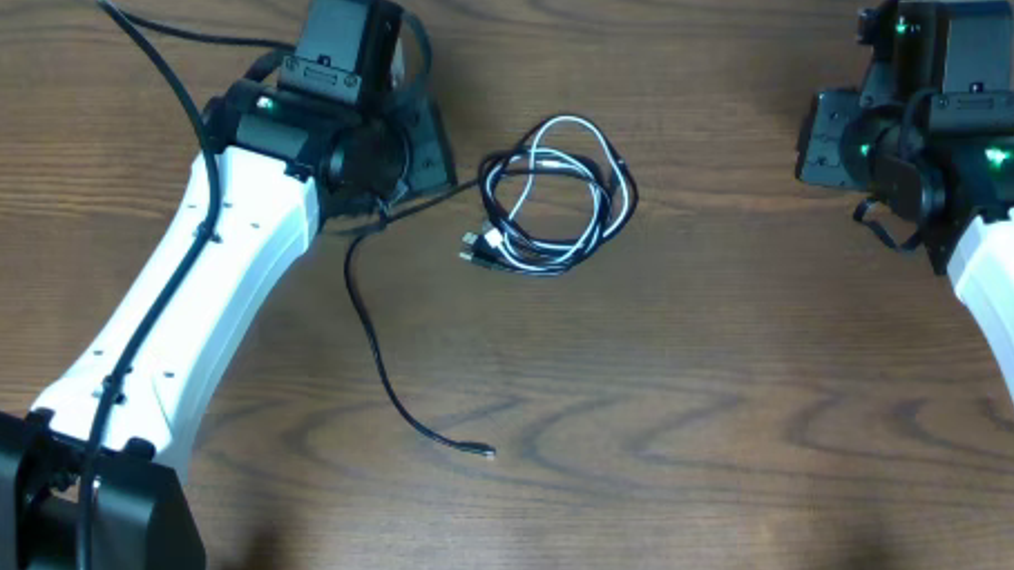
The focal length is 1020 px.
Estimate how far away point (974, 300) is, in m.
0.525
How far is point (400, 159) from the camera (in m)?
0.700
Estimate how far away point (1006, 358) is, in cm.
50.4
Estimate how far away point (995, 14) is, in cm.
55.9
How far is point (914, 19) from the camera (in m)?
0.588
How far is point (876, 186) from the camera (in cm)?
65.6
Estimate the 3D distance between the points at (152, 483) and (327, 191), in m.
0.206
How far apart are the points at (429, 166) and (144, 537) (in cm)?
36.5
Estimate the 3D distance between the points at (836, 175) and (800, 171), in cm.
2.5
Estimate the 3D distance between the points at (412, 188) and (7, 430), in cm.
35.3
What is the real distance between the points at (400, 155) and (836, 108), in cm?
29.9
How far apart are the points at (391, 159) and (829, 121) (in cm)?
30.0
